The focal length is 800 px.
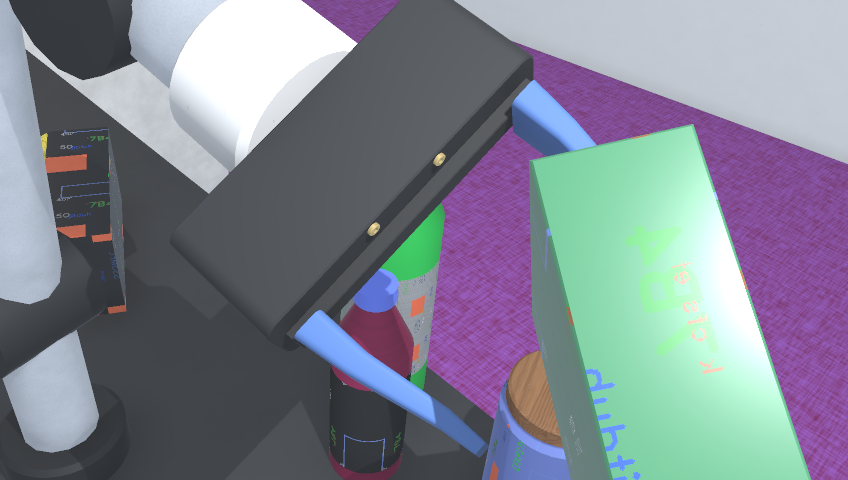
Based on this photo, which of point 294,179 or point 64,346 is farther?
point 64,346

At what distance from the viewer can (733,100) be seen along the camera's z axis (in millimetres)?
2798

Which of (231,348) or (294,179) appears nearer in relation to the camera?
(294,179)

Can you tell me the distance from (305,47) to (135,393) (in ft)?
1.59

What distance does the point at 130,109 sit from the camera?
1.88m

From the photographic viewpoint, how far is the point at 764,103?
107.80 inches

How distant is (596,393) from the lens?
0.579ft

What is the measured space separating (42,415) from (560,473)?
0.36m

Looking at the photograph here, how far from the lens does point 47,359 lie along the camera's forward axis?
53.0cm

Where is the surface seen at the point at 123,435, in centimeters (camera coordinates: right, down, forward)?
(-23.0, 15.0, 60.9)

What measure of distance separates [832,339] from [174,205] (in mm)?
1714

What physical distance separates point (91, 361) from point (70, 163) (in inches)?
7.85

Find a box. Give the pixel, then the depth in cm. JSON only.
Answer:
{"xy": [89, 203], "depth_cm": 72.1}

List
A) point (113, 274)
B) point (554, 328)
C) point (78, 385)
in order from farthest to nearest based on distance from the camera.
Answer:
point (113, 274)
point (78, 385)
point (554, 328)

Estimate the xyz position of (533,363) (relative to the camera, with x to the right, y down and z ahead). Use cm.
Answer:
(7.6, 8.5, 55.1)

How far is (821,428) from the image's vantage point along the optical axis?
1.75 m

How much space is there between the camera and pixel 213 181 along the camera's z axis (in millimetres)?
2177

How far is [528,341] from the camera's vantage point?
1882mm
